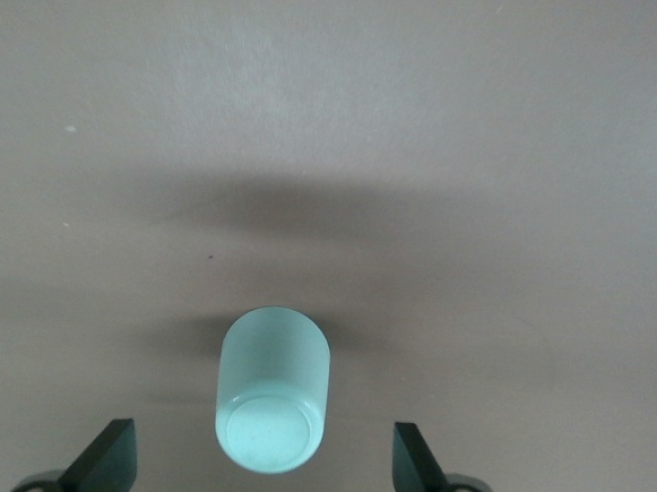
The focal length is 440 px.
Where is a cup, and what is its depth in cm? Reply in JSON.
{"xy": [274, 386], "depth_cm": 21.8}
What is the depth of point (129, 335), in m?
0.296
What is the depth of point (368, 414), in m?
0.315
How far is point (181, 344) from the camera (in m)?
0.298
